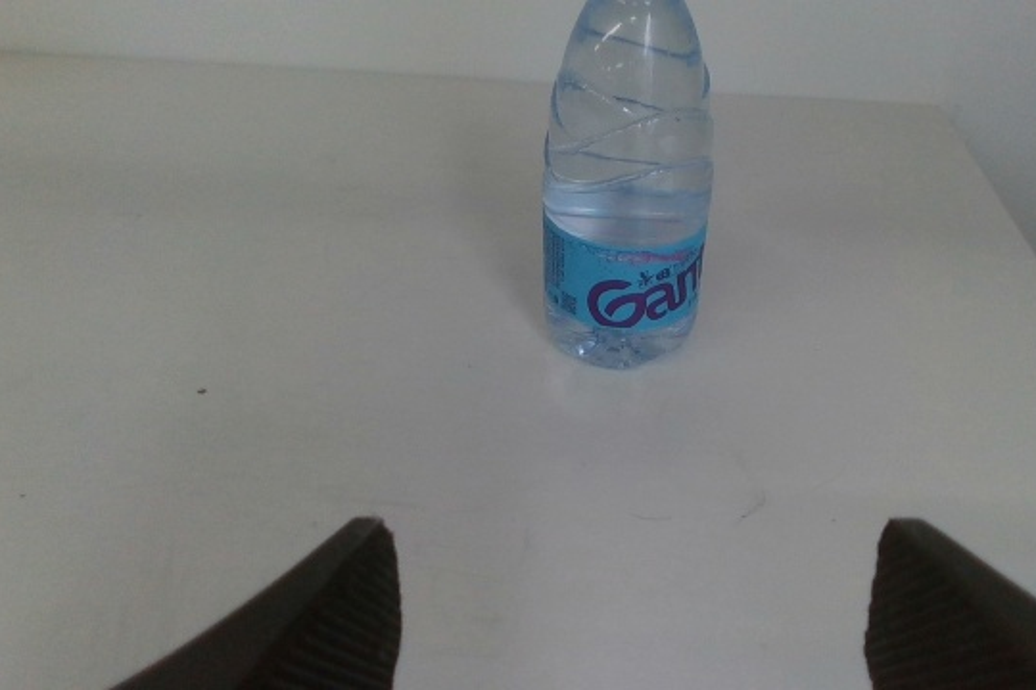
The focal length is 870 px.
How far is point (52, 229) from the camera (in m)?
0.43
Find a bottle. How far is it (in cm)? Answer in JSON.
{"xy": [630, 127], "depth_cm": 29.7}
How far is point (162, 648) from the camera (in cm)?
25.1
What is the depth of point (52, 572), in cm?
27.1
